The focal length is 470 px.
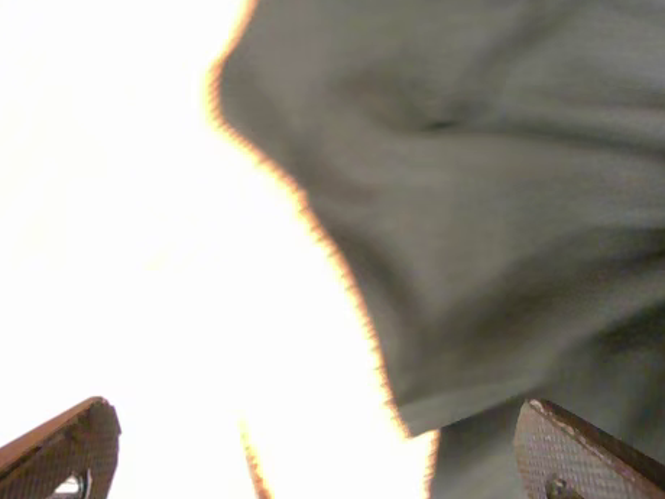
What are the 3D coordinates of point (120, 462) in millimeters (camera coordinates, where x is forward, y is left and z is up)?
(386, 178, -179)

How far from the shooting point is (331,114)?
227 mm

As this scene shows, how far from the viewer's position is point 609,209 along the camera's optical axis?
0.573 ft

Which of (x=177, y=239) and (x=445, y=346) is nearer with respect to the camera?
(x=445, y=346)

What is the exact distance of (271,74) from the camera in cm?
24.1

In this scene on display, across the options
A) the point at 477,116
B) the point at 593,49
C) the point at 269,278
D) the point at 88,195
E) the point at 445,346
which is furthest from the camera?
the point at 88,195

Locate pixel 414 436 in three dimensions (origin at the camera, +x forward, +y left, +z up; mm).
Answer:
(240, -42, -95)

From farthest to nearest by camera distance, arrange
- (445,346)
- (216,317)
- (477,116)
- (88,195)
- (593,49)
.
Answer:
(88,195)
(216,317)
(445,346)
(477,116)
(593,49)

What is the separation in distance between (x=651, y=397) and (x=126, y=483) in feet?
1.273

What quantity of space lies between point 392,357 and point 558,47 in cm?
15.4

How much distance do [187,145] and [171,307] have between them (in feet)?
0.365

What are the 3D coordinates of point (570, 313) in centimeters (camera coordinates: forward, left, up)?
(18.7, -9.3, -2.5)

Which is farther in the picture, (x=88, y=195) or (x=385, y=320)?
(x=88, y=195)

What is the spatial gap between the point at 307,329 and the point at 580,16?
18.9 cm

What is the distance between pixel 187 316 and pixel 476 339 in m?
0.191

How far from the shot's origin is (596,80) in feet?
0.558

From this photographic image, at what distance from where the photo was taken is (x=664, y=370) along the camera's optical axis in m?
0.175

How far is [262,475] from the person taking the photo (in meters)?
0.303

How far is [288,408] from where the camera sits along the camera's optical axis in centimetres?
28.1

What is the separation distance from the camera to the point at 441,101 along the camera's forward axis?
0.653 feet

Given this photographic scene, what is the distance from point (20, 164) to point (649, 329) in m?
0.445

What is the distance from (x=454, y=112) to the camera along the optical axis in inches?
7.76
